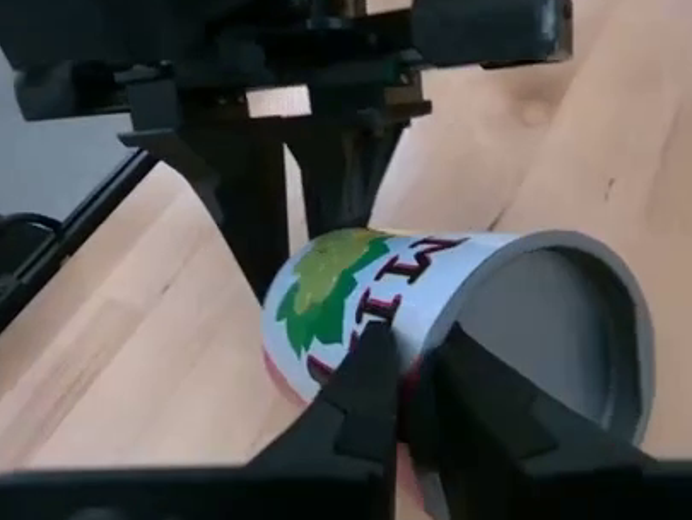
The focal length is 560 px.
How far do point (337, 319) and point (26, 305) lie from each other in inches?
10.51

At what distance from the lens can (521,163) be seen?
0.236 metres

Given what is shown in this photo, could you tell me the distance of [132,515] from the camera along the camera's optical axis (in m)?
0.035

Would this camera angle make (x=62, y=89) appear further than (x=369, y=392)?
Yes

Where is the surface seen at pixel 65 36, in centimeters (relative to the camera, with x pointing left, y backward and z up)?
(6.6, -13.2, 5.3)

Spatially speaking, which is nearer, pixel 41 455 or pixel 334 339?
pixel 334 339

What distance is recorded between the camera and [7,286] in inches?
12.15

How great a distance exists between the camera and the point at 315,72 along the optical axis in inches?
6.19

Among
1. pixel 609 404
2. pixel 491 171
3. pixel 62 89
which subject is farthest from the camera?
pixel 491 171

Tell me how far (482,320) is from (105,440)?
17.9 cm

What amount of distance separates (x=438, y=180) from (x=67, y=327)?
7.87 inches

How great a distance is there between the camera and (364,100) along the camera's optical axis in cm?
15.5

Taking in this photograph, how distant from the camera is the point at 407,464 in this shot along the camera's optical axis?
0.096 m

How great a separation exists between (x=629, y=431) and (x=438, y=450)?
60mm

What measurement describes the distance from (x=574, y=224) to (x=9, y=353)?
0.923 ft

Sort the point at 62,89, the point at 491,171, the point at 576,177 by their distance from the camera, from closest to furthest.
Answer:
1. the point at 62,89
2. the point at 576,177
3. the point at 491,171

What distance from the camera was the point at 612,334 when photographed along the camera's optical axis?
12.7 cm

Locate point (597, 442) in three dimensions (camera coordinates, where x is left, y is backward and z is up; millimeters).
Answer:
(-28, -60, -20)

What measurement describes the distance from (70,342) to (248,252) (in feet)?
0.462

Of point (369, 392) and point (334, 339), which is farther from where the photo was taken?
point (334, 339)

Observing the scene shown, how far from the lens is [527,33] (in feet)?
0.404

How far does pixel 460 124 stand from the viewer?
269 mm

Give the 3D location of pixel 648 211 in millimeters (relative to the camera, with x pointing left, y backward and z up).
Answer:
(-110, -196, 18)
